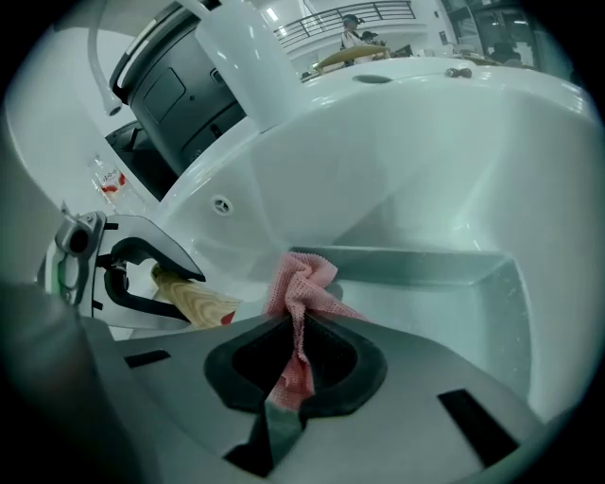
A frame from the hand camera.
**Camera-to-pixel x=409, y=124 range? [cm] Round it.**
7 cm.

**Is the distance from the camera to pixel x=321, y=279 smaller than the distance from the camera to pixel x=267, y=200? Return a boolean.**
True

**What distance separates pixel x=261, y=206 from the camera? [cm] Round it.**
14 cm.

